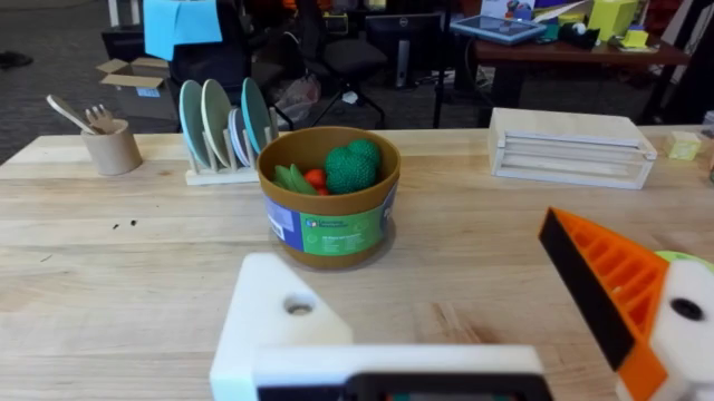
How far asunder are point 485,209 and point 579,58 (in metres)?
1.171

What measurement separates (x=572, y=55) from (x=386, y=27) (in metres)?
1.888

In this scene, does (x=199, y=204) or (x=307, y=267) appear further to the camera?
(x=199, y=204)

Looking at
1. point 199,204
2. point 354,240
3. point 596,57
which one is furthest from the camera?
point 596,57

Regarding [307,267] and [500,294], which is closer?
[500,294]

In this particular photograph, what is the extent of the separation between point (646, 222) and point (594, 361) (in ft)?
0.745

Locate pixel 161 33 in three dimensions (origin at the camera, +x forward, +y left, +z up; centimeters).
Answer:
(168.7, 80.0, 71.0)

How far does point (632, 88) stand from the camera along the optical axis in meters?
3.155

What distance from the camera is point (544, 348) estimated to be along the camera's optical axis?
1.095ft

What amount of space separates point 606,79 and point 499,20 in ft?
7.628

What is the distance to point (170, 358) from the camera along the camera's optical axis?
13.02 inches

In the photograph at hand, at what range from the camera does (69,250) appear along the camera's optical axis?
43.8 cm

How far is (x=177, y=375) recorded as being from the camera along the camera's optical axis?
12.51 inches

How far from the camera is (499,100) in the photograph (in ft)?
5.130

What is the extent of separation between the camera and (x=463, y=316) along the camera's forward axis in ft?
1.182

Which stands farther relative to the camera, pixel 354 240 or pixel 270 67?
pixel 270 67

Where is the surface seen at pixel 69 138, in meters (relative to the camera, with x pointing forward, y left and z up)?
(0.653, 0.457, 0.106)

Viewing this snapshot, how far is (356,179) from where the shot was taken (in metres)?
0.398

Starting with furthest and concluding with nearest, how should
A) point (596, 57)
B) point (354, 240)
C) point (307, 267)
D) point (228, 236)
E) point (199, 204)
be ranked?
point (596, 57)
point (199, 204)
point (228, 236)
point (307, 267)
point (354, 240)

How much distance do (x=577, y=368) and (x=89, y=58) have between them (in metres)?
4.929

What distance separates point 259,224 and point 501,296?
270 mm

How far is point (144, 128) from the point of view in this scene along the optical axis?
2.764m

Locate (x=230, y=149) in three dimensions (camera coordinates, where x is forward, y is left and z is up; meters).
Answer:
(0.518, 0.158, 0.070)
